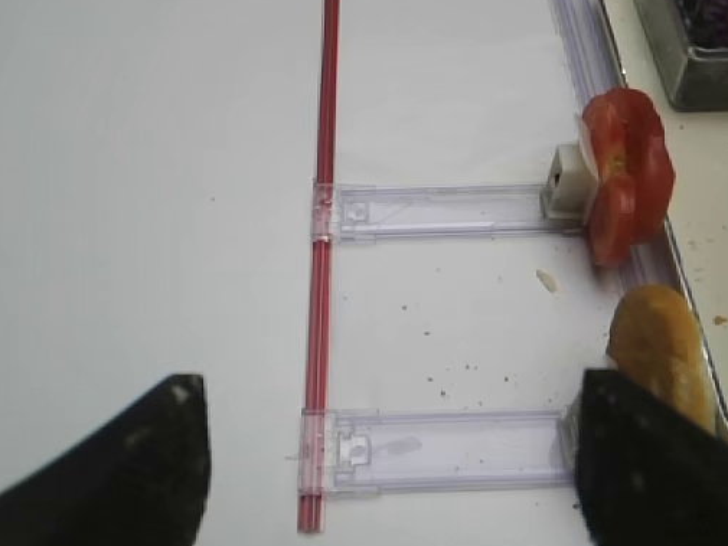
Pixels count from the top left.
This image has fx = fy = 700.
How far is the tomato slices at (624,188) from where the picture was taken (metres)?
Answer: Roughly 0.33 metres.
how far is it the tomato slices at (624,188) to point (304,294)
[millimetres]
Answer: roughly 169 millimetres
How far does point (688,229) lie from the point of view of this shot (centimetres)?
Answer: That's 38 centimetres.
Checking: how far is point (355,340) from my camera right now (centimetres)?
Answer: Estimated at 36 centimetres.
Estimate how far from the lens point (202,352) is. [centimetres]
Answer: It's about 36 centimetres away.
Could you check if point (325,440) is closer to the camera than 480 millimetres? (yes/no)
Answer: Yes.
